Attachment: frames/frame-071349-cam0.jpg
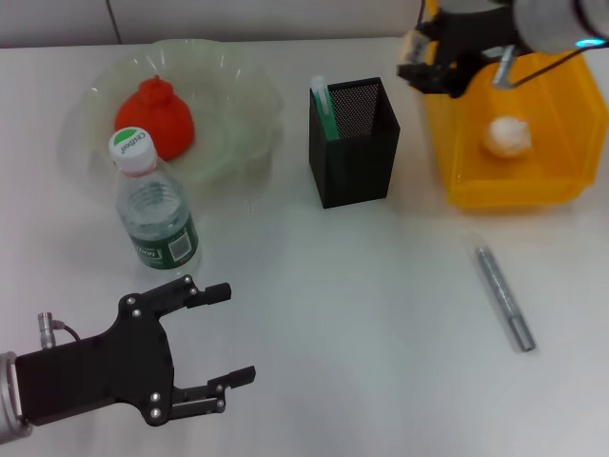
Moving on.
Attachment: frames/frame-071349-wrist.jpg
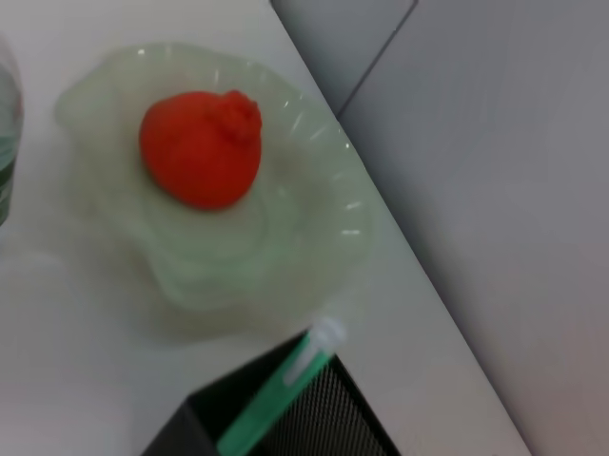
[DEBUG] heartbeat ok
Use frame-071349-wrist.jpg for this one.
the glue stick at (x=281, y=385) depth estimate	26 cm
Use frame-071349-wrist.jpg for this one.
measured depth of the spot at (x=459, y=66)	45 cm
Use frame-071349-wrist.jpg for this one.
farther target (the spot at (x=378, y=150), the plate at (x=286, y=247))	the spot at (x=378, y=150)
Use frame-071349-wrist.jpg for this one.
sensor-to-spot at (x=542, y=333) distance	44 cm
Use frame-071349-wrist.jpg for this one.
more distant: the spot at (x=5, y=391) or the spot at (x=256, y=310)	the spot at (x=256, y=310)
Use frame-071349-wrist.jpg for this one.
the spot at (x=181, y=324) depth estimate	36 cm
